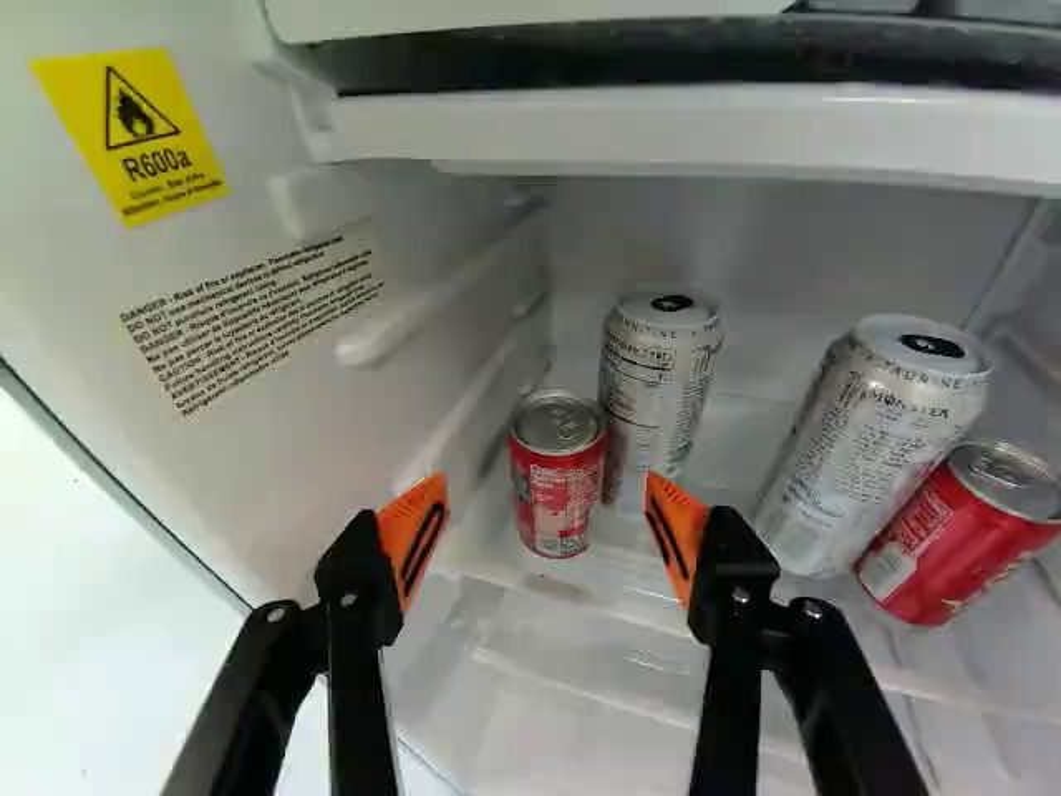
Operator: In camera terms, the target is the small red can @ x=557, y=483: what left/right, up/down and forward/back move should the tall silver can @ x=657, y=390 make to get there?
[a] left: 5.4 centimeters, up: 5.1 centimeters, forward: 0.4 centimeters [b] left: 5.4 centimeters, down: 5.1 centimeters, forward: 0.4 centimeters [c] right: 5.4 centimeters, down: 5.1 centimeters, forward: 0.4 centimeters [d] right: 5.4 centimeters, up: 5.1 centimeters, forward: 0.4 centimeters
Robot: [b]
Operator: Would the small red can @ x=557, y=483 turn out too wide for fingers spreading to 10 centimeters?
[a] Yes [b] No
Robot: [b]
